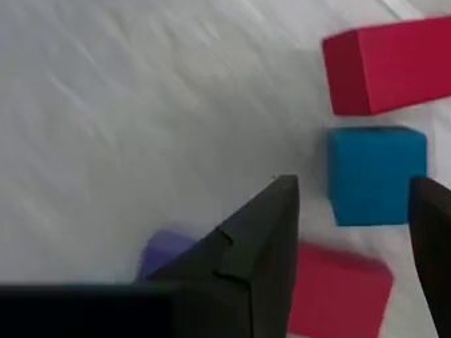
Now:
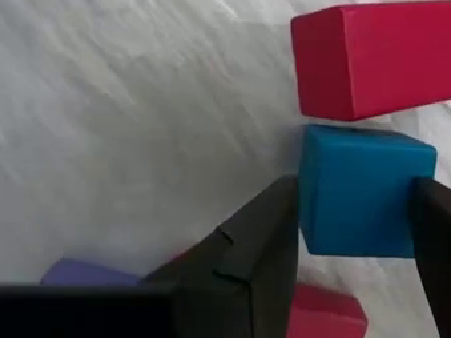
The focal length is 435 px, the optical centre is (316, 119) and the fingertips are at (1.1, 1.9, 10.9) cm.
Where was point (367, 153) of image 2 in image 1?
[378, 146]
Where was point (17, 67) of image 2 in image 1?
[120, 85]
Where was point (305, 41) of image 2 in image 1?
[332, 58]
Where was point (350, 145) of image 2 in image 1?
[363, 142]
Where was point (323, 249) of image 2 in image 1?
[349, 222]
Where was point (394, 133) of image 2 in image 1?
[401, 128]
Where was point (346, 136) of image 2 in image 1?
[359, 135]
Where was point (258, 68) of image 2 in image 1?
[299, 80]
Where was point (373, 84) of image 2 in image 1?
[386, 86]
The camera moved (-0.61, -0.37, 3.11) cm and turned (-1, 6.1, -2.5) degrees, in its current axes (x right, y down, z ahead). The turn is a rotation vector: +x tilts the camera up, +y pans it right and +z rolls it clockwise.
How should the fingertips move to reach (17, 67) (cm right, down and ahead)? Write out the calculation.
In image 1: (120, 85)
Lens distortion: small
Without the rotation = (120, 85) rotated by (1, -6.1, 2.5) degrees = (63, 65)
Parallax in x = 63 - 17 = 46 px
Pixels from centre = 63 - 316 = -253 px
Depth = (focal length * move right - pixels from centre * move ahead) / parallax = (435 * (-0.61) - (-253) * 3.11) / 46 = (-265.35 - (-786.83)) / 46 = 521.48 / 46 = 11.3 cm
Right of the camera = (x - centre x) * depth / focal length = (17 - 316) * 11.3 / 435 = -7.8 cm
Down from the camera = (y - centre y) * depth / focal length = (67 - 119) * 11.3 / 435 = -1.4 cm
Offset = (right, down, depth) - fingertips = (-7.8, -1.4, 11.3) - (1.1, 1.9, 10.9) = (-8.9, -3.3, 0.4) cm
Between the fingers? no
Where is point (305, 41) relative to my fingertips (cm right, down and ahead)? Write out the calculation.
In image 1: (332, 58)
Lens distortion: small
Without the rotation = (332, 58) rotated by (1, -6.1, 2.5) degrees = (288, 50)
Parallax in x = 288 - 305 = -17 px
Pixels from centre = 288 - 316 = -28 px
Depth = (focal length * move right - pixels from centre * move ahead) / parallax = (435 * (-0.61) - (-28) * 3.11) / (-17) = (-265.35 - (-87.08)) / (-17) = -178.27 / (-17) = 10.5 cm
Right of the camera = (x - centre x) * depth / focal length = (305 - 316) * 10.5 / 435 = -0.3 cm
Down from the camera = (y - centre y) * depth / focal length = (41 - 119) * 10.5 / 435 = -1.9 cm
Offset = (right, down, depth) - fingertips = (-0.3, -1.9, 10.5) - (1.1, 1.9, 10.9) = (-1.4, -3.8, -0.4) cm
Between the fingers? no
